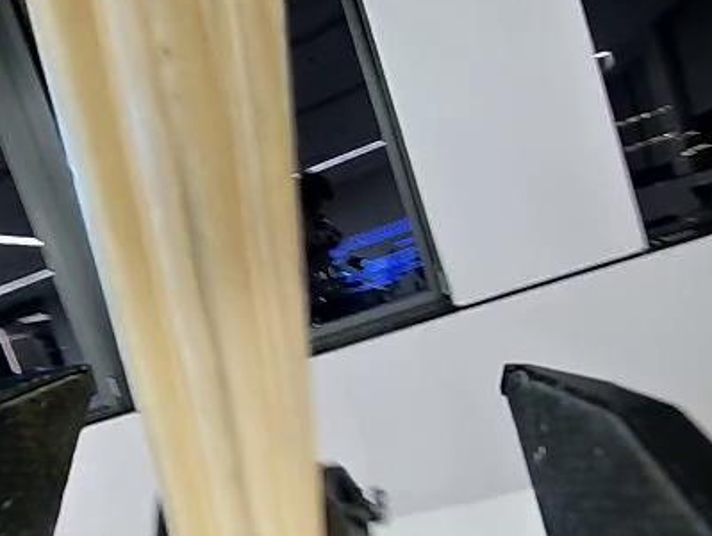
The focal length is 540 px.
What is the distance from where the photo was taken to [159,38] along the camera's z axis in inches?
4.39

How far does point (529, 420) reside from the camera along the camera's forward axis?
0.09 meters

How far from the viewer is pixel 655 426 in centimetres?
6.9

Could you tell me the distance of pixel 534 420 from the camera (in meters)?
0.09

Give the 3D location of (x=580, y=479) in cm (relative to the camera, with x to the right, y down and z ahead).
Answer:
(3.2, 3.0, 7.6)

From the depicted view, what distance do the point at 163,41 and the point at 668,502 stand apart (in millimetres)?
113

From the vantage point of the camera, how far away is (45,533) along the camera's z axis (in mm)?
76

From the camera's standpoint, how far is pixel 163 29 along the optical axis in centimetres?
11.2

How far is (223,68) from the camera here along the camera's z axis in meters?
0.12

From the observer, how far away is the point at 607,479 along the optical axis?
70 mm

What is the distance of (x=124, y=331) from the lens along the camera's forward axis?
116 mm

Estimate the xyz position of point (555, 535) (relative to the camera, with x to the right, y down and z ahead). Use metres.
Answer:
(0.031, 0.041, 0.082)

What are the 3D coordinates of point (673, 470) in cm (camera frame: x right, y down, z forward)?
(3.6, 2.3, 6.1)
